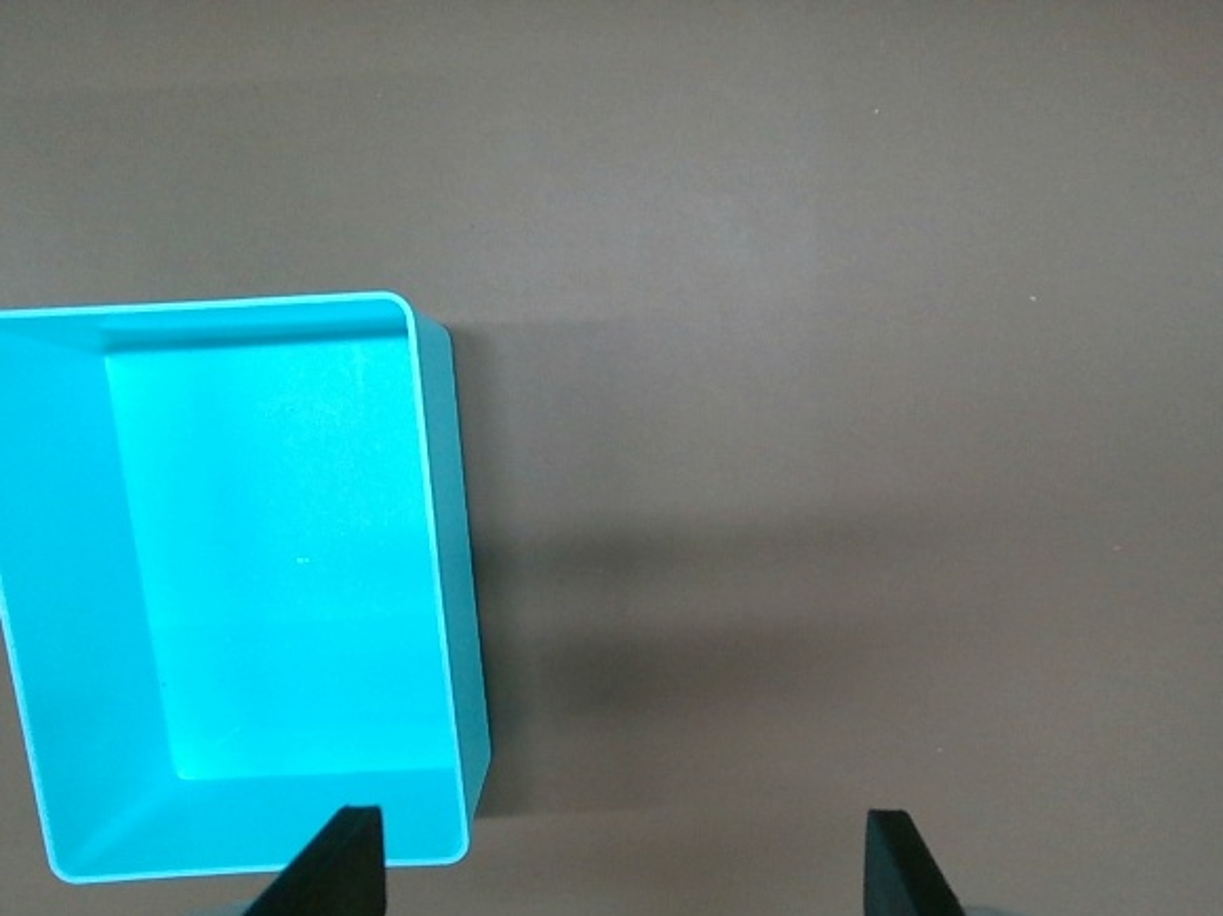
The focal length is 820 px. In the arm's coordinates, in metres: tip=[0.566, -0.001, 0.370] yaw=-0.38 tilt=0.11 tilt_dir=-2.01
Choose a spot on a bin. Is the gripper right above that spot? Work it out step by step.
Bin: at (453, 548)
Where the gripper would land: (667, 497)
Error right in the image ≈ -0.125 m
Error up in the image ≈ -0.018 m
Image right, in the arm's axes = (cos(yaw), sin(yaw)) = (cos(-0.38), sin(-0.38)) = (0.929, -0.371)
Image up, in the arm's axes = (-sin(yaw), cos(yaw)) = (0.371, 0.929)
Move = error right × image right + error up × image up = -0.125 × (0.929, -0.371) + (-0.018) × (0.371, 0.929) = (-0.123, 0.030) m
New position = tip + move = (0.566, -0.001) + (-0.123, 0.030) = (0.443, 0.029) m
Length of the move = √((-0.123)² + 0.030²) = 0.127 m
Lined up (within 0.02 m)? 0.127 ≥ 0.02, so no
